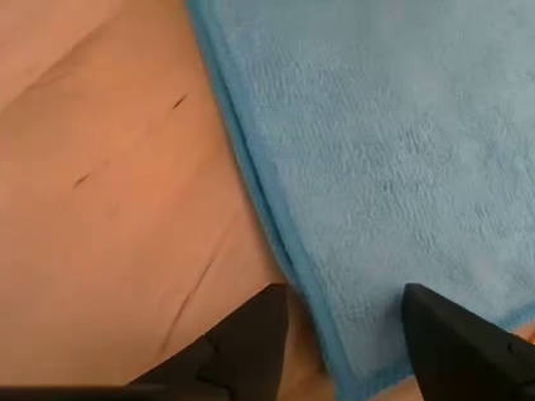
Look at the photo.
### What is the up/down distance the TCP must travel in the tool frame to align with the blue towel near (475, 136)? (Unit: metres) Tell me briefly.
Looks like 0.035 metres up.

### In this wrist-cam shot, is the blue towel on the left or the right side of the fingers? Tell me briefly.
My answer: right.

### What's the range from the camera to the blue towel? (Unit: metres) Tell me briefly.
That's 0.148 metres.

